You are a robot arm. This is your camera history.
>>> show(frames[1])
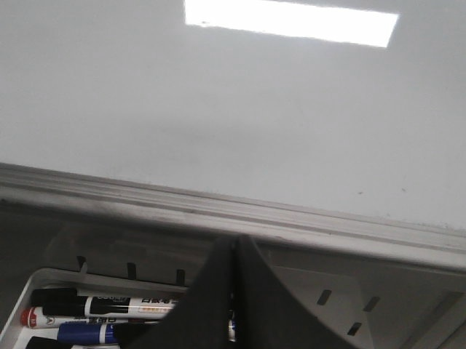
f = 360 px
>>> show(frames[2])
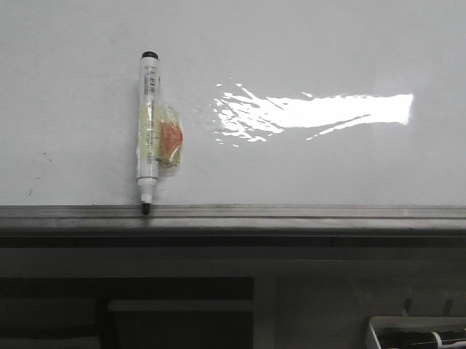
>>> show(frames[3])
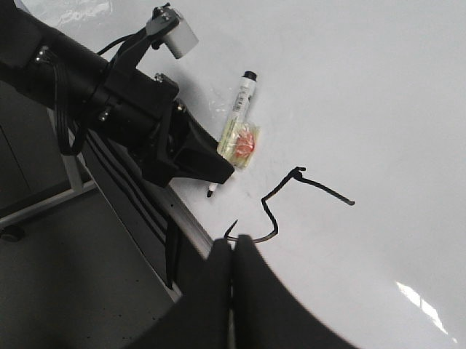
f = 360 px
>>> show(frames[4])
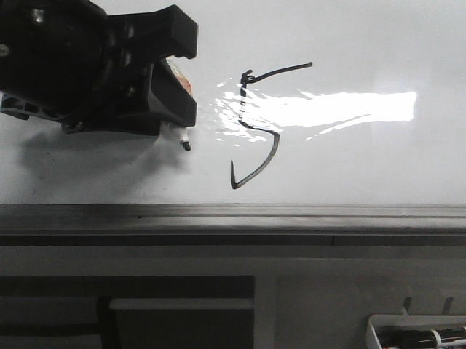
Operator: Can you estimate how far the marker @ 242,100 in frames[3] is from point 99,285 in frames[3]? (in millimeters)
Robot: 1114 millimetres.
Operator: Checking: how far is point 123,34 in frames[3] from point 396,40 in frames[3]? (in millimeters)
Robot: 335 millimetres.
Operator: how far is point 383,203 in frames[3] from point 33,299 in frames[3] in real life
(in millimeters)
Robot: 1270 millimetres.
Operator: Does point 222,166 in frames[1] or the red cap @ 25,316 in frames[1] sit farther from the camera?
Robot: The red cap @ 25,316 in frames[1].
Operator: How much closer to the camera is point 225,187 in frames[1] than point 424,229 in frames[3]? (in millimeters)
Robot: 77 millimetres.
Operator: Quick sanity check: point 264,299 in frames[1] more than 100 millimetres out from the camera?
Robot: No.
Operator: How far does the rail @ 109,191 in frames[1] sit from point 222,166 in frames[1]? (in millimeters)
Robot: 62 millimetres.
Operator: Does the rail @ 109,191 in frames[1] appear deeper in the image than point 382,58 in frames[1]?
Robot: No.
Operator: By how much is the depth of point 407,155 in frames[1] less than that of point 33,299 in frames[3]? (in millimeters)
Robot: 981 millimetres.
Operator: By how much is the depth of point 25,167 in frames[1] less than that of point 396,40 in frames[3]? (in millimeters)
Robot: 103 millimetres.
